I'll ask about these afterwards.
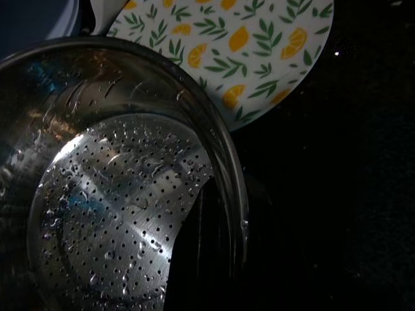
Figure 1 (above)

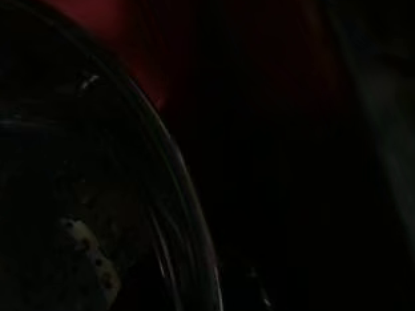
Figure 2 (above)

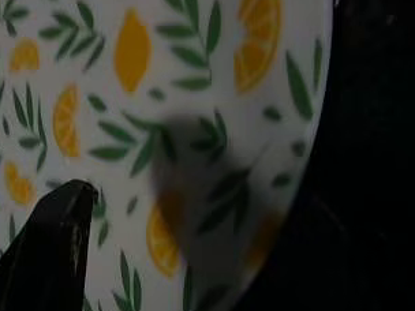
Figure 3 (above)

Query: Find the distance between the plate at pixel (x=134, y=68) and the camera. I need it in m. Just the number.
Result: 0.149
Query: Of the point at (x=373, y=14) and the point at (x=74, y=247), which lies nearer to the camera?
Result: point at (x=74, y=247)
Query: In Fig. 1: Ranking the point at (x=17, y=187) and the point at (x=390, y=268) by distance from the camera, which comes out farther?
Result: point at (x=17, y=187)
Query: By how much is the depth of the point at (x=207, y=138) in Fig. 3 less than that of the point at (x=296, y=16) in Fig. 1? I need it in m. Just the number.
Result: 0.081
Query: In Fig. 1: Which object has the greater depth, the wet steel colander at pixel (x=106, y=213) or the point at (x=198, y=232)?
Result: wet steel colander at pixel (x=106, y=213)
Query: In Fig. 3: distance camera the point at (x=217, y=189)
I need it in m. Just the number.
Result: 0.125
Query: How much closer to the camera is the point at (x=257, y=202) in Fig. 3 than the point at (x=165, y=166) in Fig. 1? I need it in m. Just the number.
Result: 0.041
